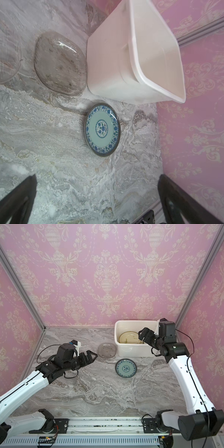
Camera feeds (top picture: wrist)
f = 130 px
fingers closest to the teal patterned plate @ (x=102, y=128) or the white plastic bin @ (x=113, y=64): the white plastic bin
